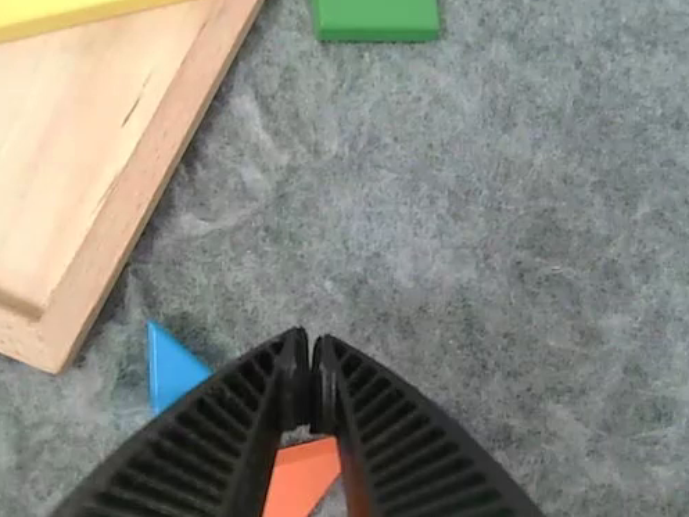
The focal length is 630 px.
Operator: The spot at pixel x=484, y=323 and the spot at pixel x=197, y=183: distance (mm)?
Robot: 90 millimetres
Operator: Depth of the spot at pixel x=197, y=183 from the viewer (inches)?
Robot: 6.6 inches
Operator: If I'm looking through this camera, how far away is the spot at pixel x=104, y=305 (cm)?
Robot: 16.0 centimetres
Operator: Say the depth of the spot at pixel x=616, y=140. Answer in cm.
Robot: 19.9 centimetres
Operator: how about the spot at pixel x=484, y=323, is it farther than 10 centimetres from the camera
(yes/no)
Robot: Yes
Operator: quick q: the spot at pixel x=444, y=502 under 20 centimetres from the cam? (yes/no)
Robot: Yes
